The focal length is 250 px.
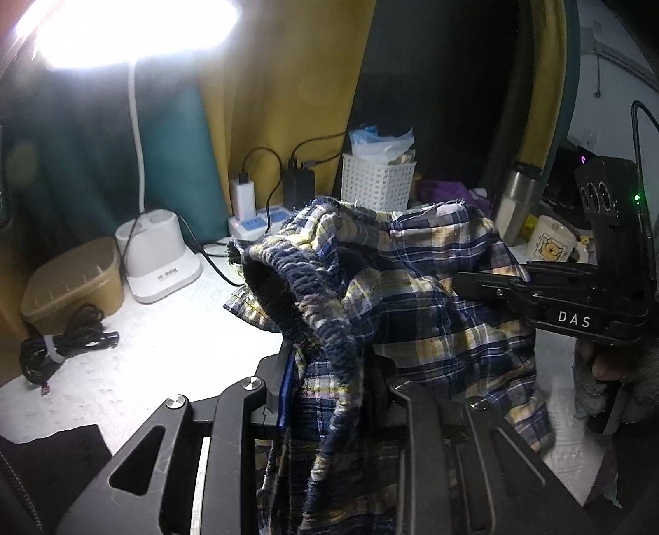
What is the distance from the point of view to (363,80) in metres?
0.380

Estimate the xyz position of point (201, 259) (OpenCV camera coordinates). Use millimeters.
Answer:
(-179, -19, 327)

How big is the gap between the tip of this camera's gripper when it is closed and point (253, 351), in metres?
0.120

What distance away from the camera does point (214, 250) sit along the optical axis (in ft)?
1.127

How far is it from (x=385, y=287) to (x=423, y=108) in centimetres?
56.6

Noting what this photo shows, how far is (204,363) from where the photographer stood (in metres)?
0.203

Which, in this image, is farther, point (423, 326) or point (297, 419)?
point (423, 326)

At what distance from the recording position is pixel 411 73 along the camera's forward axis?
0.410 meters

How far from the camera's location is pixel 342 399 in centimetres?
7.0

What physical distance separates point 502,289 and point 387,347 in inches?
3.46

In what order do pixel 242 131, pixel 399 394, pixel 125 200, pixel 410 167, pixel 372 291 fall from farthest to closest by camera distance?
pixel 410 167
pixel 242 131
pixel 125 200
pixel 372 291
pixel 399 394

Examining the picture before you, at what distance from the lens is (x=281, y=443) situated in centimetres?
7.7

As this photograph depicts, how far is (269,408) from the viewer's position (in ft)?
0.234

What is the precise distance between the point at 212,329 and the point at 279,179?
0.830 feet

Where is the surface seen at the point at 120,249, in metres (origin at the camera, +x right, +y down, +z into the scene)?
(-0.258, -0.029, 0.236)

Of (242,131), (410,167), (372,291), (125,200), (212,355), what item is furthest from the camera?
(410,167)

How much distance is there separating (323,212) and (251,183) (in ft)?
0.935

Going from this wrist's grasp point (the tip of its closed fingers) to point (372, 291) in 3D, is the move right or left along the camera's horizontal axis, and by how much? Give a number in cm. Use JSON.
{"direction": "right", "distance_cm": 2.2}

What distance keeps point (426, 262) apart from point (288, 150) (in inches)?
11.51

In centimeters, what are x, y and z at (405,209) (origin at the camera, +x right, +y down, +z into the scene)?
(14.3, -11.7, 44.2)

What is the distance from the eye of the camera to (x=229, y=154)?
31.2 centimetres

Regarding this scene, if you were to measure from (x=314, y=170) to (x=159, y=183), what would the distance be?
243mm

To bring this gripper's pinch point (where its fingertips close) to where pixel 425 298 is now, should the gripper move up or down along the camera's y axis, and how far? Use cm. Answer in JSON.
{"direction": "up", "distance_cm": 2.0}

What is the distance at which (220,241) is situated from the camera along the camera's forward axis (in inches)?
14.39

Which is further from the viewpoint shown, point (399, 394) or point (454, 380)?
point (454, 380)

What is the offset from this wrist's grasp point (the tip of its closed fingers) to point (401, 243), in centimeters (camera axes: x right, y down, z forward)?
(4.9, -5.4, 3.2)

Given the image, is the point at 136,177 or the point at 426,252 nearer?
the point at 426,252
